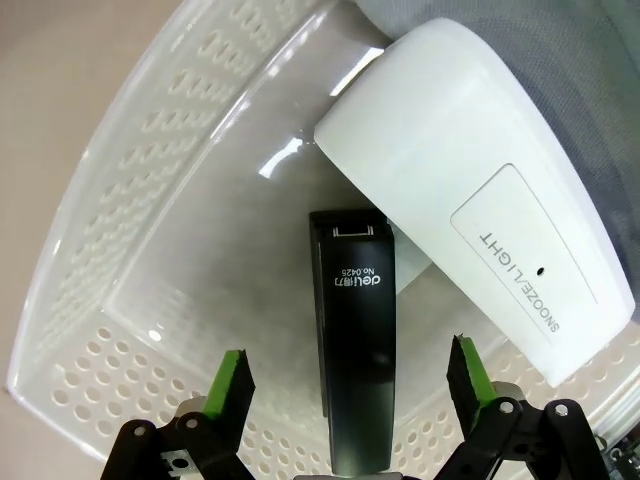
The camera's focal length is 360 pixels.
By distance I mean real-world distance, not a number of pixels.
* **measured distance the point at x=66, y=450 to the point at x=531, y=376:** 14 inches
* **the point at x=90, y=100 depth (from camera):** 5 inches
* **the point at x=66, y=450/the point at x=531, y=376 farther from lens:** the point at x=66, y=450
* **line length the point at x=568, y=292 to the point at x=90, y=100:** 8 inches
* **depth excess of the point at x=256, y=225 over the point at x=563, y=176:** 3 inches
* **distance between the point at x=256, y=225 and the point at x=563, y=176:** 5 inches
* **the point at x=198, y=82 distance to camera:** 4 inches
